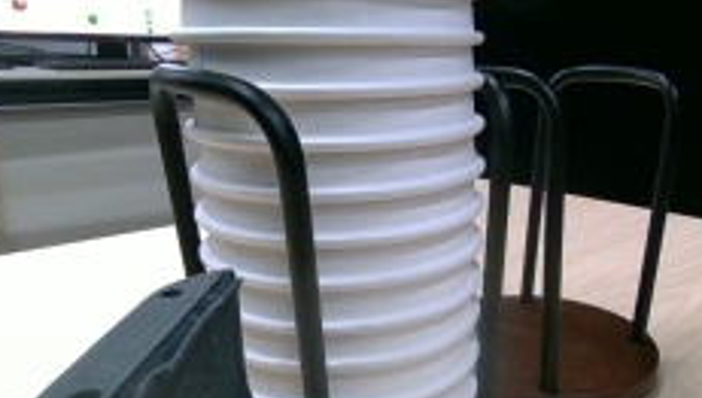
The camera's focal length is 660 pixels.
Measured from the camera, the spot at pixel <95, 107> is 145 centimeters away.
The camera depth at the spot at pixel <19, 89> is 130 centimeters.
The spot at pixel <518, 305> lies at roughly 32 centimeters from the camera.
The spot at pixel <351, 344> and the spot at pixel <202, 113> are 7 centimeters apart.
